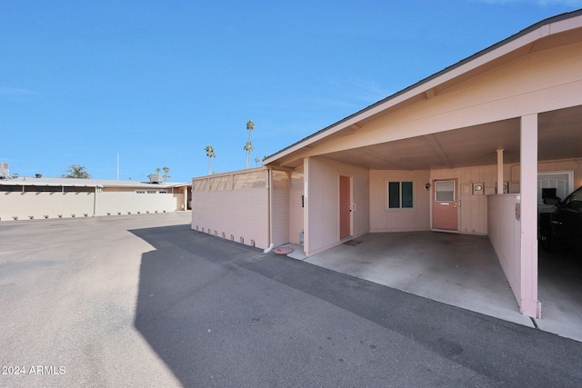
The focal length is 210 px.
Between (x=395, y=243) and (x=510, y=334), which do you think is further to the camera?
(x=395, y=243)

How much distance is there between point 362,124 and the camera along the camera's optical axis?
4379mm

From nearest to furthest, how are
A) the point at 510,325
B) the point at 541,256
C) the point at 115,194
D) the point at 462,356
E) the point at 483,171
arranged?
the point at 462,356 < the point at 510,325 < the point at 541,256 < the point at 483,171 < the point at 115,194

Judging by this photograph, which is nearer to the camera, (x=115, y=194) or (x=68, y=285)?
(x=68, y=285)

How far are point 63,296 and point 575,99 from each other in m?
7.56

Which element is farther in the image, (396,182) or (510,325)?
(396,182)

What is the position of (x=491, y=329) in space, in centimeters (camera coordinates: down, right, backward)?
(156, 231, -246)

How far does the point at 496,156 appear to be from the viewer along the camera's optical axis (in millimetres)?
5809

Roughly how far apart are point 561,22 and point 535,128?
1.10m

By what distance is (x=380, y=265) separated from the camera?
4.66 m

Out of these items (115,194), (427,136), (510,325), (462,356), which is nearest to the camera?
(462,356)

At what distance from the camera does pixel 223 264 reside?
16.8ft

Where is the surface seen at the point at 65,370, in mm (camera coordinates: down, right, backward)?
(1575, -2009, -1912)

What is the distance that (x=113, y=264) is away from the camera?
17.1 ft

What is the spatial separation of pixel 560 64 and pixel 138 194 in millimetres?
24718

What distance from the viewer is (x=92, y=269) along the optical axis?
4.86m

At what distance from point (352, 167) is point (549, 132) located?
4.39 m

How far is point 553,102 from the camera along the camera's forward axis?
8.43 feet

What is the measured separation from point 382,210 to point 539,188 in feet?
14.1

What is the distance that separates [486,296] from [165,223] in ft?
49.7

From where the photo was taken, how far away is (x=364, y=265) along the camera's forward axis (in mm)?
4699

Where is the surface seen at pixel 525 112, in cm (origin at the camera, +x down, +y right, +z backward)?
(-104, 299, -273)

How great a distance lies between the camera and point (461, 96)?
127 inches
